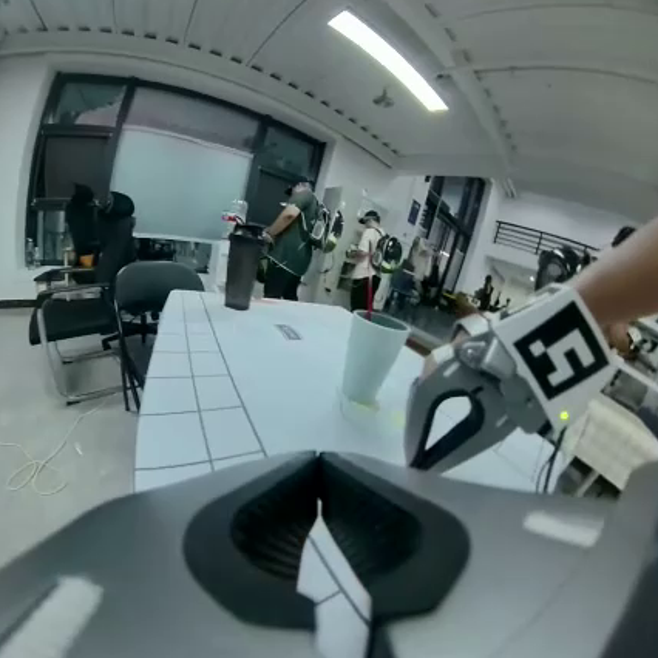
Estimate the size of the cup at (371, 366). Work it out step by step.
Actual size ~ 14.5 cm
Opposite edges: (364, 403), (382, 314)
Size in pixels = sqrt((382 - 364)**2 + (403 - 314)**2) = 91 px
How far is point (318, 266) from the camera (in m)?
3.075
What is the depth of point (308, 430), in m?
0.274
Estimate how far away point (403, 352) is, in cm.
61.1
